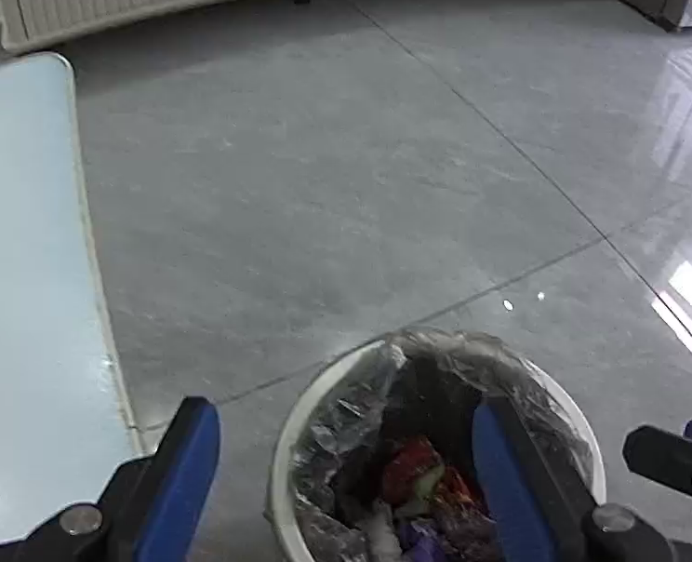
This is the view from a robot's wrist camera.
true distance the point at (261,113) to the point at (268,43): 11.4 in
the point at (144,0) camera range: 42.6 in
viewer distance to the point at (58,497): 7.0 in
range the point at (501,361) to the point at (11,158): 14.6 in
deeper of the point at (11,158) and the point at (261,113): the point at (261,113)
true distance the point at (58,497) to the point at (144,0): 46.6 in
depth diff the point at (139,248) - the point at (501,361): 16.6 in
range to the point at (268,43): 49.4 in
